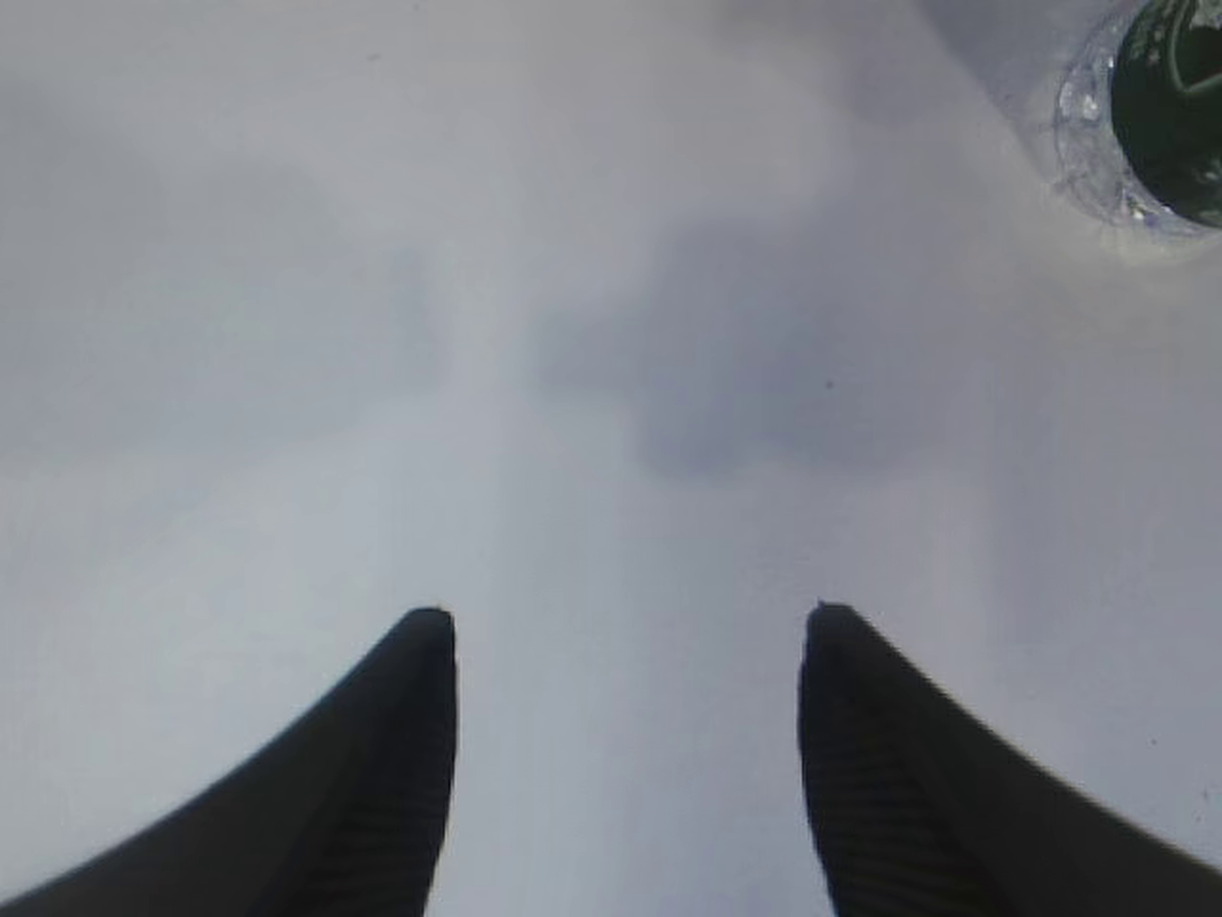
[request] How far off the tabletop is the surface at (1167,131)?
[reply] Its height is 4.2 cm.
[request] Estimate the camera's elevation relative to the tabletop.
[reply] It's 23.5 cm up.
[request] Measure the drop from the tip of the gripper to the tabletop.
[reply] I'd estimate 11.7 cm.
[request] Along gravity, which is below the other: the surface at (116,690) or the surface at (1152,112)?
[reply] It's the surface at (116,690).
